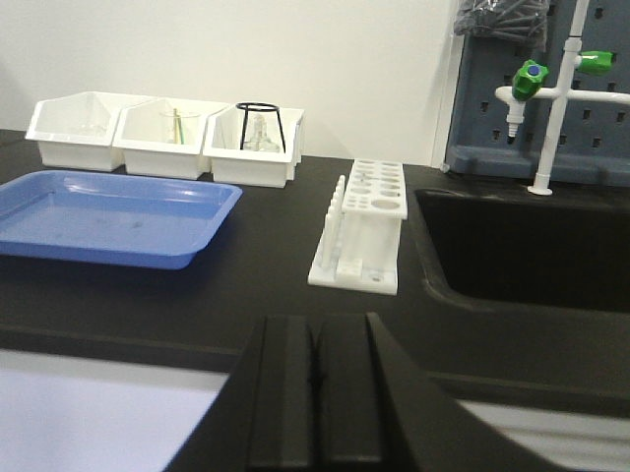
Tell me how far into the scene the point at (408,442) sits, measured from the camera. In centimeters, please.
Around 7.1 centimetres
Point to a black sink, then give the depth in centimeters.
(521,245), 91.7 centimetres
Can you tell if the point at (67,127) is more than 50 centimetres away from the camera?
Yes
